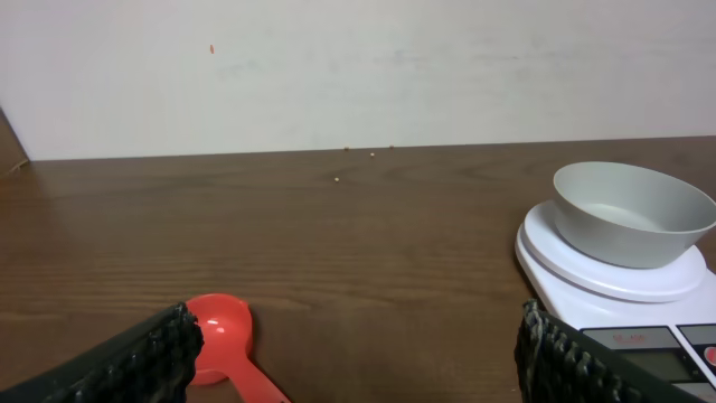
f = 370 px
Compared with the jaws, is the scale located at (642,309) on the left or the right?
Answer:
That's right.
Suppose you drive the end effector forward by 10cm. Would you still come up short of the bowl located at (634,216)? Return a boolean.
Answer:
true
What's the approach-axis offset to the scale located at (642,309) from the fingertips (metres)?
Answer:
0.142m from the fingertips.
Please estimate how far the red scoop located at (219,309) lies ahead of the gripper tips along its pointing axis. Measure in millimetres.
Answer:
About 148mm.
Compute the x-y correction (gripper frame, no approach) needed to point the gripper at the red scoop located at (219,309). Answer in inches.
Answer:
Move 4.4in left and 5.1in down.
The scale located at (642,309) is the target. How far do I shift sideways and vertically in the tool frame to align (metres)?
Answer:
Move the gripper 0.216m right and 0.123m down.
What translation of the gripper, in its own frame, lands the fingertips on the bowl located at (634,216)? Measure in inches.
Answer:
It's 10.4in right, 3.7in down and 9.3in forward.
